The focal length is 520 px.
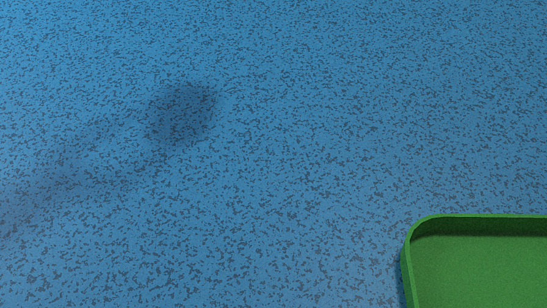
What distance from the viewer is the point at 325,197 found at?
65.9cm

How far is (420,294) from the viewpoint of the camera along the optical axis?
56.6 centimetres

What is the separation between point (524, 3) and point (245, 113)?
579 mm

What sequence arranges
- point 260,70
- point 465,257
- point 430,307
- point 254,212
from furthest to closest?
point 260,70, point 254,212, point 465,257, point 430,307

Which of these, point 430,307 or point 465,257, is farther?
point 465,257

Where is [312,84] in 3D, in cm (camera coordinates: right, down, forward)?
(6.1, -10.9, 80.7)

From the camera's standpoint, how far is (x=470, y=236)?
0.615 metres

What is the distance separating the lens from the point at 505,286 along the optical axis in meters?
0.572

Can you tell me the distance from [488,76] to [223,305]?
54.8 centimetres

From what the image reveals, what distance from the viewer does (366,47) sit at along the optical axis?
867 mm

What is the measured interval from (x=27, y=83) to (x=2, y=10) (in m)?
0.234

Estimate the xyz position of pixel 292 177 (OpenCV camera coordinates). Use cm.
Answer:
(2.5, 3.1, 68.2)

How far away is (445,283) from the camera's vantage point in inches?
22.63

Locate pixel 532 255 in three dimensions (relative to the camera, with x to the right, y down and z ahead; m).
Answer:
(0.298, 0.117, 0.597)

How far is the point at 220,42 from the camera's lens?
881mm

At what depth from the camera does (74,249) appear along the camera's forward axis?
612mm

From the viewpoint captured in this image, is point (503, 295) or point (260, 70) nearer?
point (503, 295)

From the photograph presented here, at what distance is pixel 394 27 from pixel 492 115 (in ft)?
0.814

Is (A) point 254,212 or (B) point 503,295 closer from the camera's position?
(B) point 503,295

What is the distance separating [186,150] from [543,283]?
0.466 metres

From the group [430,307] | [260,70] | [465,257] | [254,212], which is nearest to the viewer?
[430,307]

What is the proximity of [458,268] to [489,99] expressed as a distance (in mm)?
307

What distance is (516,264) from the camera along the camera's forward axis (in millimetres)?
589
